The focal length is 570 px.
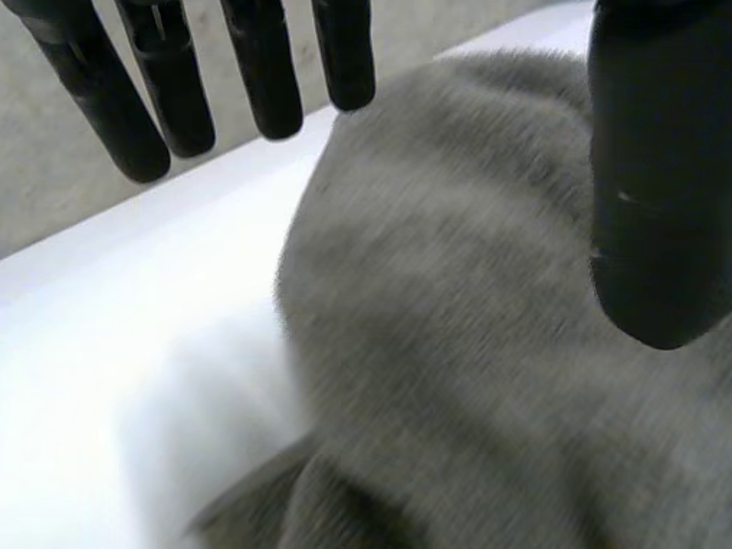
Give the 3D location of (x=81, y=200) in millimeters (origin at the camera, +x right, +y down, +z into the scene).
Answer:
(-317, -82, 609)

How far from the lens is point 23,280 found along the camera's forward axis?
1.631ft

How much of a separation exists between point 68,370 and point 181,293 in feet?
0.279

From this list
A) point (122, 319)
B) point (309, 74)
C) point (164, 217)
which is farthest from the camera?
point (309, 74)

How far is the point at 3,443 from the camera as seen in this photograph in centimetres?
30.4

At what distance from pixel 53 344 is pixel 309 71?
483mm

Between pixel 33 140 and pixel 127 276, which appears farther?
pixel 33 140

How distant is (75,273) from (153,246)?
7.1 centimetres

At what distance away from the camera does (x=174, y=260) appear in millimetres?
437

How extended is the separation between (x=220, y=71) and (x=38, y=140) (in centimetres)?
21.7

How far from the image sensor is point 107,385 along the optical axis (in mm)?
322

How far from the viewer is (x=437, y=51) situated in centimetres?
82.3

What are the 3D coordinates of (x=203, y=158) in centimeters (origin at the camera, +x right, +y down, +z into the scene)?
(-19.6, -13.9, 66.6)

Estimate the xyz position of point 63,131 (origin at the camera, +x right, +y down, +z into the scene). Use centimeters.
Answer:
(-32.2, -15.3, 58.0)

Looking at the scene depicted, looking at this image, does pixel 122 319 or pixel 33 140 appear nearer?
pixel 122 319

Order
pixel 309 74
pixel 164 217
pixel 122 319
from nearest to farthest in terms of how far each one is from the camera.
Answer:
pixel 122 319, pixel 164 217, pixel 309 74

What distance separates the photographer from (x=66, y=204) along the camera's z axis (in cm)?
60.2

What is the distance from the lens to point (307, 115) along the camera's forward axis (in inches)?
28.80

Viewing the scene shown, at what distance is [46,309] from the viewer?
429mm

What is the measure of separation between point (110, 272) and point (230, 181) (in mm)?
166

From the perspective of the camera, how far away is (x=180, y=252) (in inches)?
17.66

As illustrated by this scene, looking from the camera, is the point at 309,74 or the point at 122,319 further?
the point at 309,74
